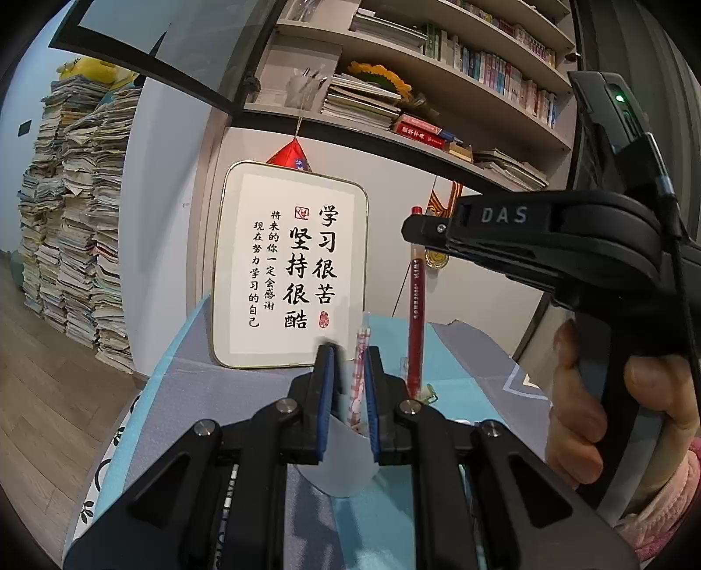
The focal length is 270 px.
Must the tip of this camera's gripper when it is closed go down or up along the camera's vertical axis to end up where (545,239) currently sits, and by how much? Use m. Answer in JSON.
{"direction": "up", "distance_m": 0.047}

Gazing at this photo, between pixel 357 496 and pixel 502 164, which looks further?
pixel 502 164

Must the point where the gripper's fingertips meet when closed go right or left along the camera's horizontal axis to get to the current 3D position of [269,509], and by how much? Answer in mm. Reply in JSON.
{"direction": "left", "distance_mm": 17}

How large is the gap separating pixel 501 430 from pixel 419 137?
657 mm

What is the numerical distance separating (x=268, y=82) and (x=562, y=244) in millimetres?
751

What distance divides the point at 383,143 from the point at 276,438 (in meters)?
0.64

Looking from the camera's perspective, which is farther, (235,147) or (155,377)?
(235,147)

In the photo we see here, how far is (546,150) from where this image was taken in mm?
717

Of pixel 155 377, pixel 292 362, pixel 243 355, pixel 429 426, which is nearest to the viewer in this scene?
pixel 429 426

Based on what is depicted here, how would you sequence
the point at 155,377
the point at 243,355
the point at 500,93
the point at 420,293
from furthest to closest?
the point at 500,93
the point at 243,355
the point at 155,377
the point at 420,293

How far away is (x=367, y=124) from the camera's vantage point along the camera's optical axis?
58.2 centimetres

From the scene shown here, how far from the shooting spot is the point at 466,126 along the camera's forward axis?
2.531ft

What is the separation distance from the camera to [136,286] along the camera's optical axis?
53.5 centimetres

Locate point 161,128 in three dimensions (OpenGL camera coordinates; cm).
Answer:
(-42.2, 34.8, -40.6)

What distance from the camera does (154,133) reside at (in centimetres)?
40.6

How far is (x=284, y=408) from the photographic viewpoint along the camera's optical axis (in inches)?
2.99

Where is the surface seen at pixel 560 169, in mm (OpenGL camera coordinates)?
(732, 408, -663)

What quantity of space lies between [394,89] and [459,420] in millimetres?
769

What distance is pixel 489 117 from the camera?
0.70m

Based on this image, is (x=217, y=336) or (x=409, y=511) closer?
(x=409, y=511)

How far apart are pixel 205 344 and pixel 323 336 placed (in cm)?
14.8

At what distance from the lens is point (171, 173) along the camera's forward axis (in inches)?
17.79

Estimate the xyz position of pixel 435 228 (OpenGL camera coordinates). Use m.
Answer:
(0.046, 0.032, -0.141)

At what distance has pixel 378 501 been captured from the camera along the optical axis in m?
0.17

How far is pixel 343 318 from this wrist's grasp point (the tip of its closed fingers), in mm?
207

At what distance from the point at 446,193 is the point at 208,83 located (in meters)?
0.60

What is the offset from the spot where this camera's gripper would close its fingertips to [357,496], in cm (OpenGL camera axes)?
(0.5, -13.7, -4.0)
